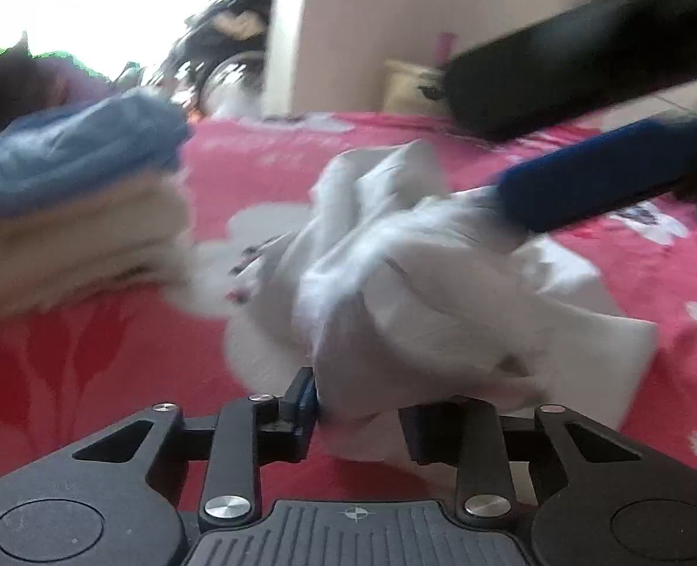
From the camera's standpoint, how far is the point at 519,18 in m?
1.45

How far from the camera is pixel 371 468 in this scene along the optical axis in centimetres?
19.4

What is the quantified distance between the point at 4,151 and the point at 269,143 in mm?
413

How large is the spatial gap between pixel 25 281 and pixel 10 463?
132 millimetres

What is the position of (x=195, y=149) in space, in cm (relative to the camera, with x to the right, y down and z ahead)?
(-20.4, -17.6, 54.3)

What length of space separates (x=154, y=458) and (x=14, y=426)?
179mm

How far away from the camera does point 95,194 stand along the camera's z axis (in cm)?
25.0

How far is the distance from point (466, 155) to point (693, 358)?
1.716 ft

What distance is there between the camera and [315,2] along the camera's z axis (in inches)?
57.31

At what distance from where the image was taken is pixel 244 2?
5.476ft

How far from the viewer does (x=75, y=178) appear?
0.760ft

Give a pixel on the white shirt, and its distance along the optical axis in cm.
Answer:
(450, 302), 10.0 cm

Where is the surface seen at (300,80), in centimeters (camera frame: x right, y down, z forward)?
(-19.8, -80.6, 161.6)

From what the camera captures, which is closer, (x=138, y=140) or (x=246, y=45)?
(x=138, y=140)

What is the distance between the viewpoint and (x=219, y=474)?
0.07 metres

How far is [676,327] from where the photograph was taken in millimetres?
333

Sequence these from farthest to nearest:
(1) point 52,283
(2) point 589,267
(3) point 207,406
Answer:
1. (2) point 589,267
2. (1) point 52,283
3. (3) point 207,406

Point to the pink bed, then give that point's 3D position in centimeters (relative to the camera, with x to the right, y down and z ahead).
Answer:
(63, 378), at (-16.4, 5.5, 21.0)

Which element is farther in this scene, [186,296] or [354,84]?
[354,84]
